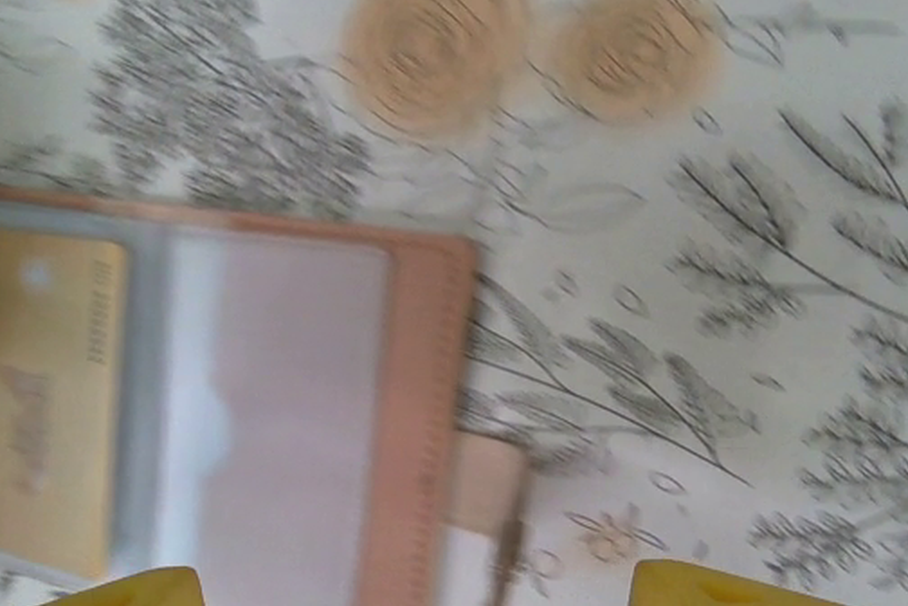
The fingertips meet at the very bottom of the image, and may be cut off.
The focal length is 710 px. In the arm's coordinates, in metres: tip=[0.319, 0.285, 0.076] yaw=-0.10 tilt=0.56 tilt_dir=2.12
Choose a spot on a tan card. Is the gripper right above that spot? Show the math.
Tan card: pixel (29, 489)
Spot straight below the gripper: (514, 497)
Offset right in the image ≈ -0.136 m
Offset up in the image ≈ -0.007 m
Image right, in the arm's axes = (cos(yaw), sin(yaw)) = (cos(-0.10), sin(-0.10)) = (0.995, -0.100)
Image up, in the arm's axes = (-sin(yaw), cos(yaw)) = (0.100, 0.995)
Move = offset right * image right + offset up * image up = -0.136 * (0.995, -0.100) + (-0.007) * (0.100, 0.995) = (-0.136, 0.007) m
Target = tip + move = (0.319, 0.285) + (-0.136, 0.007) = (0.183, 0.292) m
Distance to move = sqrt((-0.136)^2 + 0.007^2) = 0.136 m
Lined up (within 0.02 m)? 0.136 >= 0.02, so no
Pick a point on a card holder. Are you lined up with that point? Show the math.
Card holder: pixel (233, 412)
Spot straight below the gripper: (514, 497)
Offset right in the image ≈ -0.069 m
Offset up in the image ≈ 0.016 m
Image right, in the arm's axes = (cos(yaw), sin(yaw)) = (cos(-0.10), sin(-0.10)) = (0.995, -0.100)
Image up, in the arm's axes = (-sin(yaw), cos(yaw)) = (0.100, 0.995)
Move = offset right * image right + offset up * image up = -0.069 * (0.995, -0.100) + 0.016 * (0.100, 0.995) = (-0.067, 0.023) m
Target = tip + move = (0.319, 0.285) + (-0.067, 0.023) = (0.252, 0.308) m
Distance to move = sqrt((-0.067)^2 + 0.023^2) = 0.071 m
Lined up (within 0.02 m)? 0.071 >= 0.02, so no
